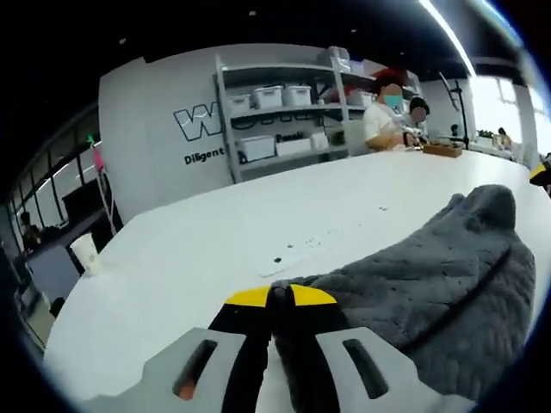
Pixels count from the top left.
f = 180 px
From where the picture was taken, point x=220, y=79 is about 4.7 ft away.
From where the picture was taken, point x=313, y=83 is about 7.8 ft away.
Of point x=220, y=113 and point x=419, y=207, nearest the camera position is point x=419, y=207.
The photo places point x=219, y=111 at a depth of 6.7 ft.
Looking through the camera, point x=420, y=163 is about 2.1 ft away.
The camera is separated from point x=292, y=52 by 6.9 ft.
